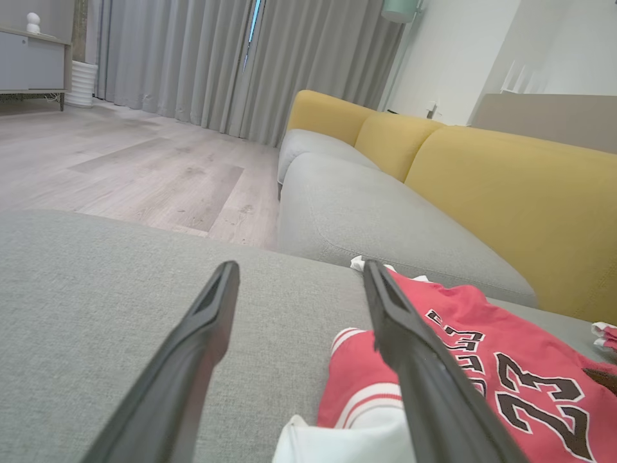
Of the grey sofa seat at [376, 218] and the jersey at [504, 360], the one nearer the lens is the jersey.
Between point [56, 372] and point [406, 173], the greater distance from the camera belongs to point [406, 173].
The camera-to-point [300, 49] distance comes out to 323 cm.
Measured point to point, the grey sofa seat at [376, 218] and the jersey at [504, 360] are 48 cm apart.
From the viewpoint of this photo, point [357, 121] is 267 cm away.
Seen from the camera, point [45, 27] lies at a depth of 230 cm.
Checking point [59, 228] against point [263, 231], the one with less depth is point [59, 228].
